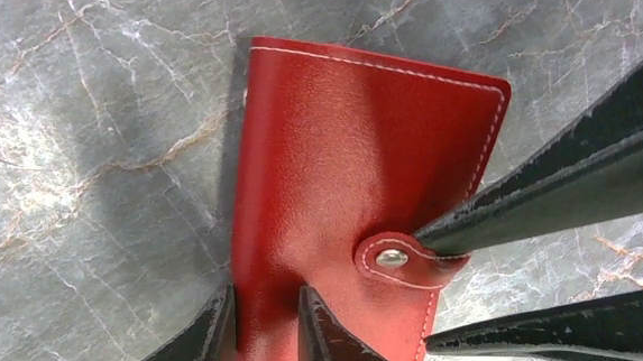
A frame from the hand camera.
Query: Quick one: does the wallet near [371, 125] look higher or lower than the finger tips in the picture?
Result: Higher
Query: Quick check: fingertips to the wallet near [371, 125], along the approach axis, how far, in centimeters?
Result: 2.9
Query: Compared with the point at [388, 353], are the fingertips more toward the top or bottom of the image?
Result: Top
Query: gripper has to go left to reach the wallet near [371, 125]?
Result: Nope
